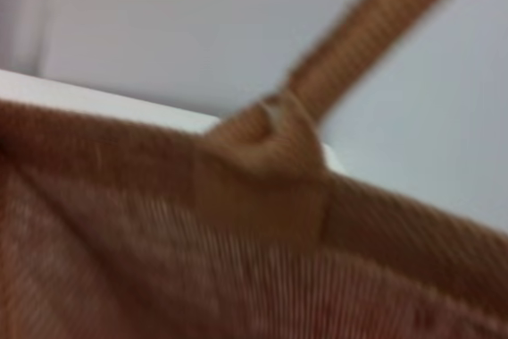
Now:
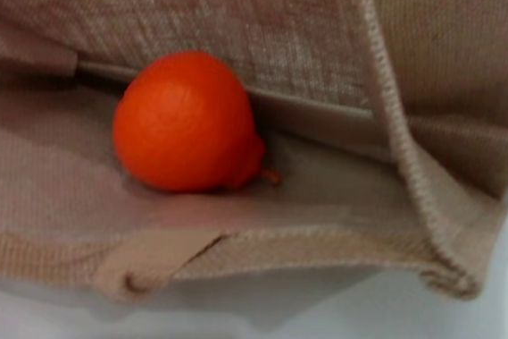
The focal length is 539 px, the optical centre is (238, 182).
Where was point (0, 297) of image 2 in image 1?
out of view
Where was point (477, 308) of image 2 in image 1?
out of view
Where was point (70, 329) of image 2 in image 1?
out of view
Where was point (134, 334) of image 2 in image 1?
out of view
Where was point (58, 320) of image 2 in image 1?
out of view
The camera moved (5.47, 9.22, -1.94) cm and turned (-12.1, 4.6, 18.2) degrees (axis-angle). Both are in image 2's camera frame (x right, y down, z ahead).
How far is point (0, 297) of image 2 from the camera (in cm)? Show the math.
In image 1: out of view, so can't triangulate
Depth: about 27.6 cm
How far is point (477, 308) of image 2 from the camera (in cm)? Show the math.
In image 1: out of view, so can't triangulate
Depth: about 26.4 cm
